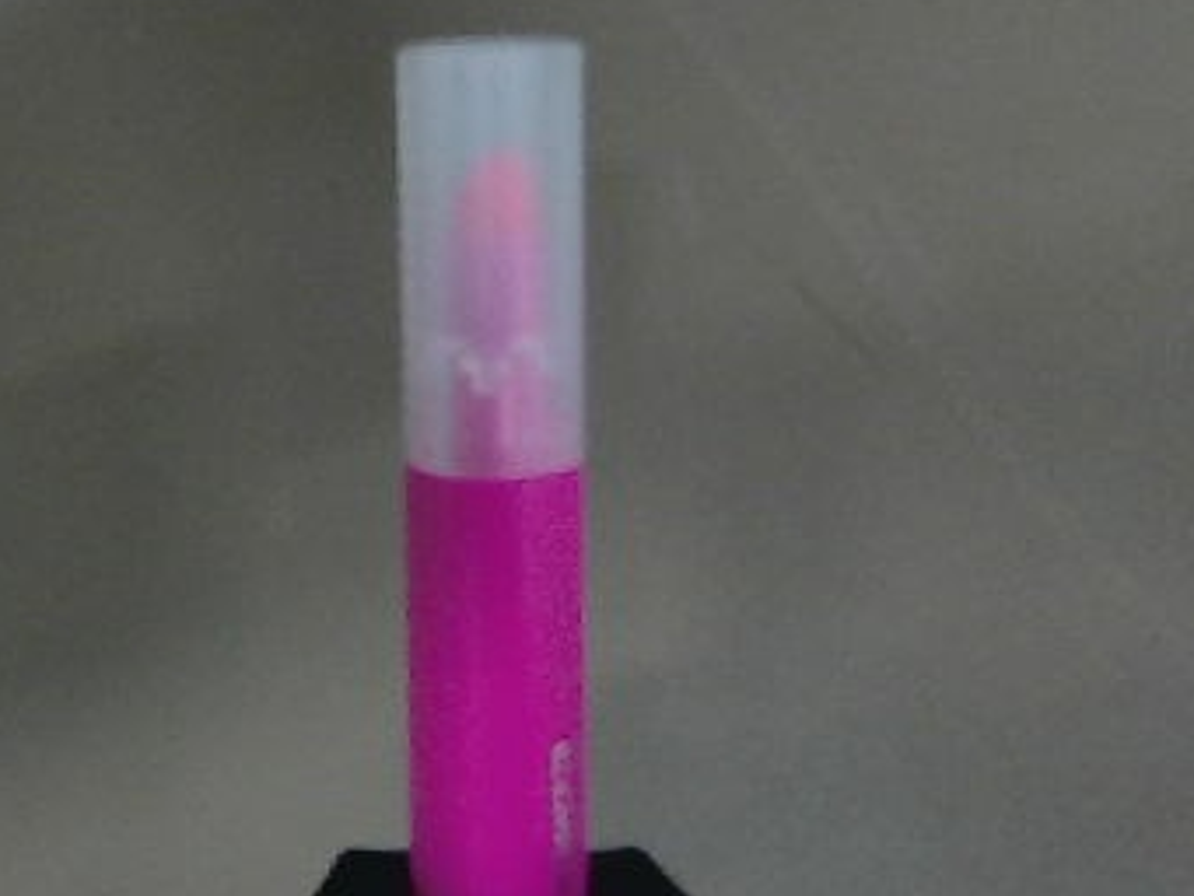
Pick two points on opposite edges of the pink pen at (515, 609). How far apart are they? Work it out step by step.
Physical size ≈ 1.4 cm
Edge pixels: (412, 611), (580, 609)
Apparent size = sqrt((580 - 412)^2 + (611 - 609)^2) = 168 px
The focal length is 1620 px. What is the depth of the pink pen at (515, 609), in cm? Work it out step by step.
Distance from the camera = focal length * physical size / apparent size = 1620 * 1.4 / 168 = 13.5 cm
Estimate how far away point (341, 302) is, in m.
0.205
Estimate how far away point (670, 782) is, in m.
0.218
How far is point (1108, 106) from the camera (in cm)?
19.5
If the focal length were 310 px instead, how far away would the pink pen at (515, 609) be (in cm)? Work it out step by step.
Distance from the camera = focal length * physical size / apparent size = 310 * 1.4 / 168 = 2.6 cm
